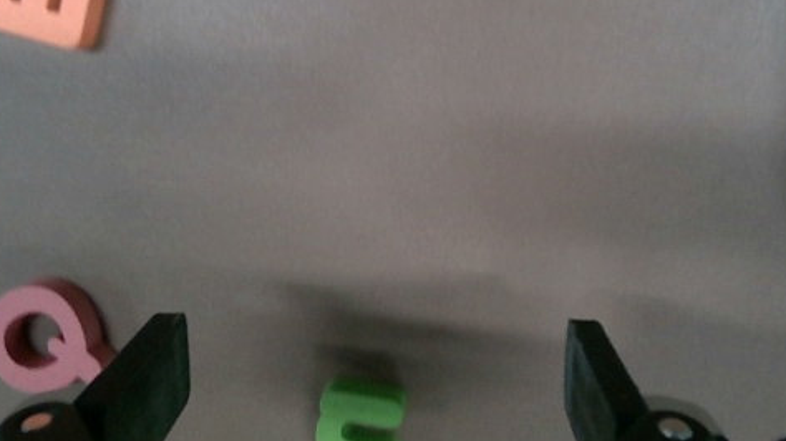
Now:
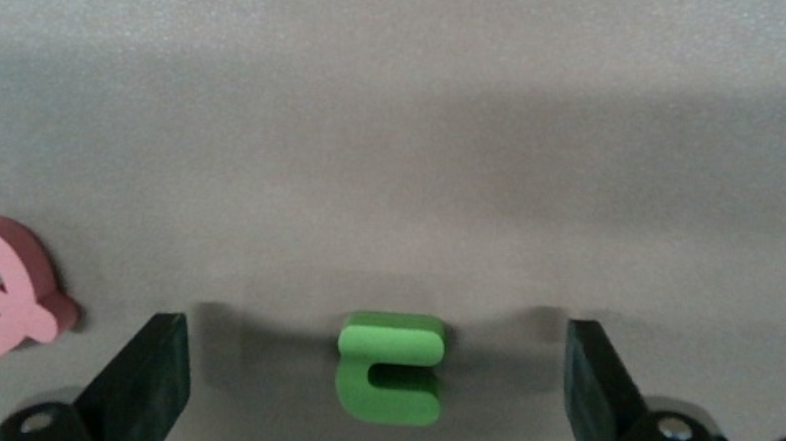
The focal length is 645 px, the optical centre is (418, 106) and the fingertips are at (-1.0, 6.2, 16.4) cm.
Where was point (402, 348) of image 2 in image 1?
[371, 412]
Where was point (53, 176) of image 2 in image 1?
[105, 246]
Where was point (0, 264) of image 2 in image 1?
[61, 318]
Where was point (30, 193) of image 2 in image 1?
[86, 261]
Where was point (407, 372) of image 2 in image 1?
[373, 431]
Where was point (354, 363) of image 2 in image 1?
[330, 421]
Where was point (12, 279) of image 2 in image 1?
[69, 331]
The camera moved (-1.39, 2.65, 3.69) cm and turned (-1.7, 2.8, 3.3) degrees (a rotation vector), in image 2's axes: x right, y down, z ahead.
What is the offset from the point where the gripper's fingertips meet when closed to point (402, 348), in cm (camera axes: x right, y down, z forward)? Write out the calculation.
Match in image 1: (371, 412)
Lens distortion: small
With the camera's turn undone = (371, 412) rotated by (1.7, -2.8, -3.3) degrees = (357, 393)
Disparity in x = 357 - 402 = -45 px
Pixels from centre = 357 - 418 = -61 px
Depth = (focal length * move right - pixels from centre * move ahead) / disparity = (645 * (-1.39) - (-61) * 3.69) / (-45) = (-896.55 - (-225.09)) / (-45) = -671.46 / (-45) = 14.9 cm
Right of the camera = (x - centre x) * depth / focal length = (402 - 418) * 14.9 / 645 = -0.4 cm
Down from the camera = (y - centre y) * depth / focal length = (348 - 106) * 14.9 / 645 = 5.6 cm
From the fingertips = (right, down, depth) - fingertips = (-0.4, 5.6, 14.9) - (-1.0, 6.2, 16.4) = (0.6, -0.6, -1.5) cm
Between the fingers? yes
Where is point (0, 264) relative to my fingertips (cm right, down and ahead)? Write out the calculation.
Match in image 1: (61, 318)
Lens distortion: small
With the camera's turn undone = (61, 318) rotated by (1.7, -2.8, -3.3) degrees = (35, 324)
Disparity in y = 324 - 264 = 60 px
Pixels from centre = 324 - 106 = 218 px
Depth = (focal length * move down - pixels from centre * move ahead) / disparity = (645 * 2.65 - 218 * 3.69) / 60 = (1709.25 - 804.42) / 60 = 904.83 / 60 = 15.1 cm
Right of the camera = (x - centre x) * depth / focal length = (0 - 418) * 15.1 / 645 = -9.8 cm
Down from the camera = (y - centre y) * depth / focal length = (264 - 106) * 15.1 / 645 = 3.7 cm
From the fingertips = (right, down, depth) - fingertips = (-9.8, 3.7, 15.1) - (-1.0, 6.2, 16.4) = (-8.8, -2.5, -1.3) cm
Between the fingers? no
